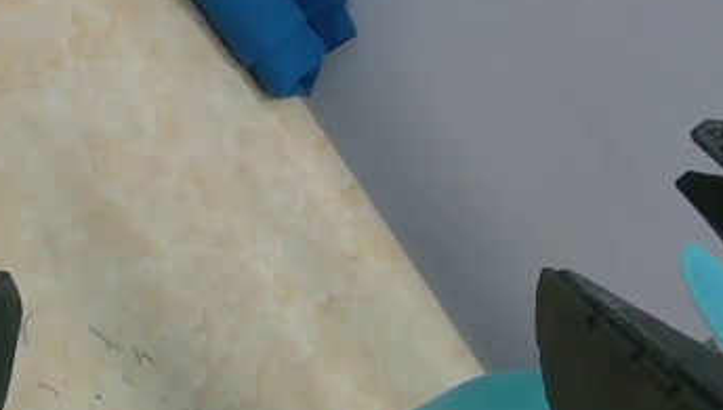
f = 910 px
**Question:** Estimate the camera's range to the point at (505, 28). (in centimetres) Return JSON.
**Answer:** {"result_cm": 86.1}

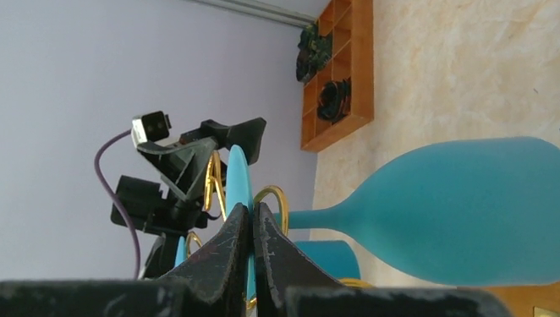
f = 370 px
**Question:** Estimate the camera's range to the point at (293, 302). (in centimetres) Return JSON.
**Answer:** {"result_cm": 3.5}

